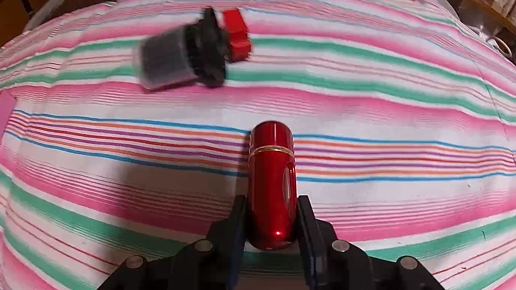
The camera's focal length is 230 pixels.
From where the picture was taken, the striped sheet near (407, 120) is about 0.17 metres away.
From where the picture was taken, the red cylinder is about 0.11 metres away.
The true width of the red cylinder is 0.02 metres.
